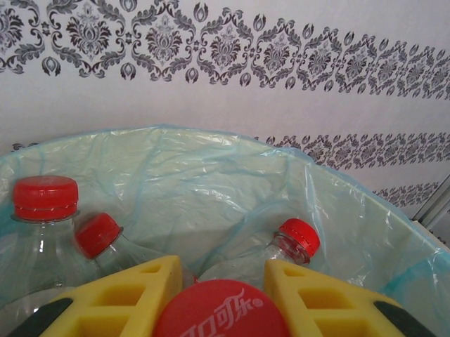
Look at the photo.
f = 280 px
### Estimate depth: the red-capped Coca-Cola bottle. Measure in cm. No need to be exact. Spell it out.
six centimetres

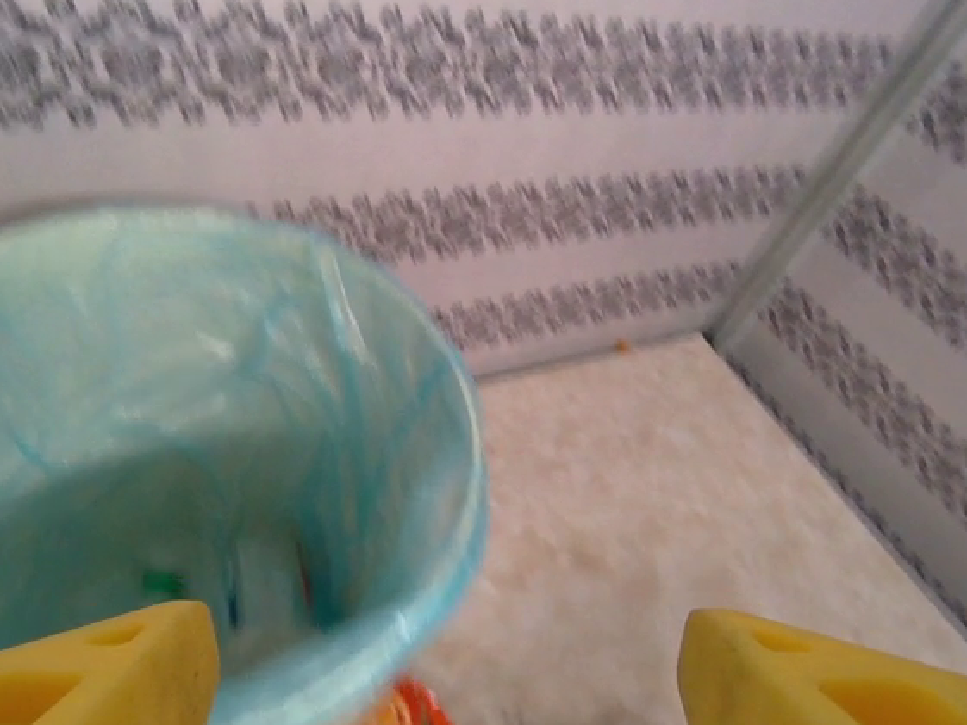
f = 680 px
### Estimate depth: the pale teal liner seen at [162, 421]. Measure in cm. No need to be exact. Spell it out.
forty-four centimetres

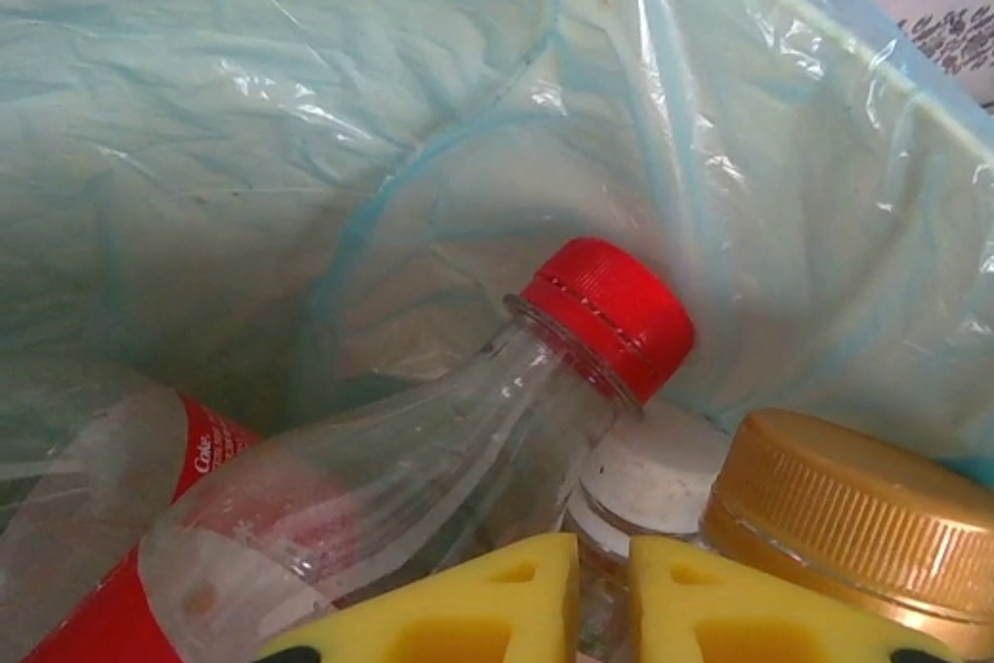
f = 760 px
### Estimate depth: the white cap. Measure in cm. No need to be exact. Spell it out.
thirteen centimetres

